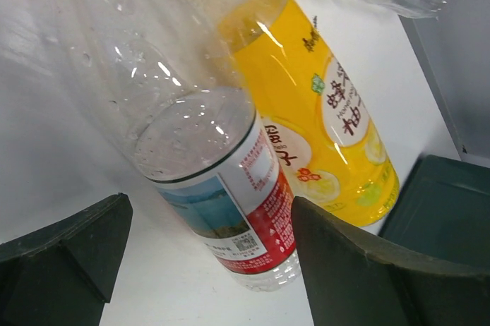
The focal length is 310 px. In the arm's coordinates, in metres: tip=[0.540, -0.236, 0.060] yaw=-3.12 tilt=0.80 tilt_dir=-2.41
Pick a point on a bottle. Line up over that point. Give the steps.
Bottle: at (178, 119)
Where the gripper would land: (209, 201)
Offset right in the image ≈ -0.015 m
Offset up in the image ≈ 0.043 m
Image right, in the arm's axes = (cos(yaw), sin(yaw)) = (cos(-3.12), sin(-3.12)) = (-1.000, -0.022)
Image up, in the arm's axes = (-sin(yaw), cos(yaw)) = (0.022, -1.000)
Move = offset right · image right + offset up · image up = -0.015 · (-1.000, -0.022) + 0.043 · (0.022, -1.000) = (0.016, -0.043) m
New position = tip + move = (0.540, -0.236) + (0.016, -0.043) = (0.556, -0.279) m
Distance to move = √(0.016² + (-0.043)²) = 0.046 m
Lined up before the move (within 0.02 m)? 0.046 ≥ 0.02, so no
